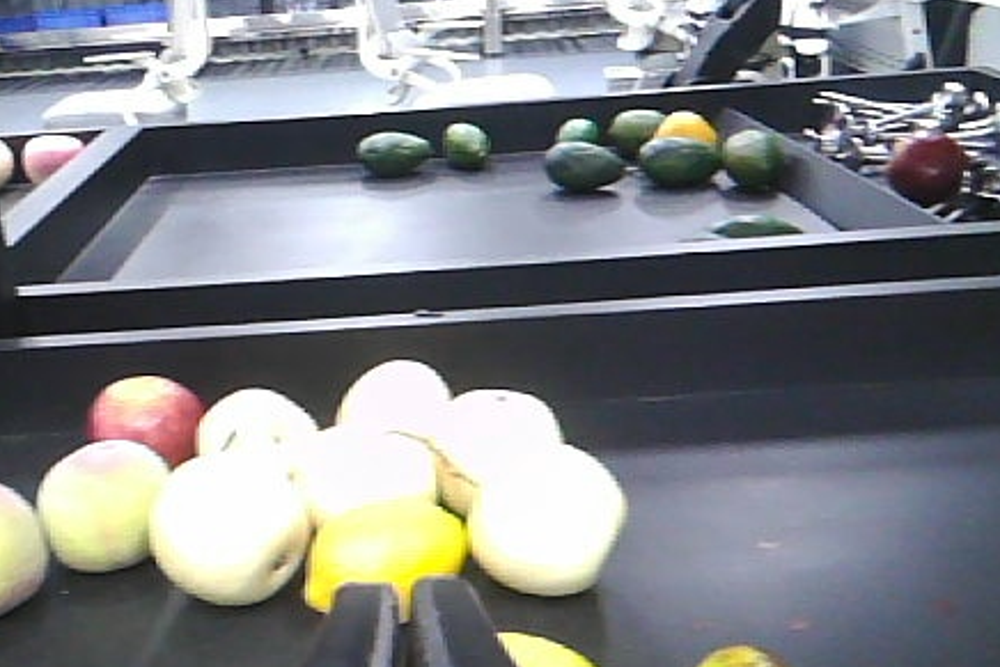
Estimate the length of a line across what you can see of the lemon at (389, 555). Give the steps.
True size ≈ 8.1 cm
Endpoints: (309, 549), (463, 562)
Size in the image = √((463 - 309)² + (562 - 549)²) = 155 px
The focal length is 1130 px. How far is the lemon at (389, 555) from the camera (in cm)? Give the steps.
Distance from the camera = focal length · true size / size in the image = 1130 · 8.1 / 155 = 59.1 cm
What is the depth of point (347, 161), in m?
1.599
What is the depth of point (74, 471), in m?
0.660
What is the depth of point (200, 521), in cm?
59.9
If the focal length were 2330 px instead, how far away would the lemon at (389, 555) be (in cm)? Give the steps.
Distance from the camera = focal length · true size / size in the image = 2330 · 8.1 / 155 = 121.8 cm
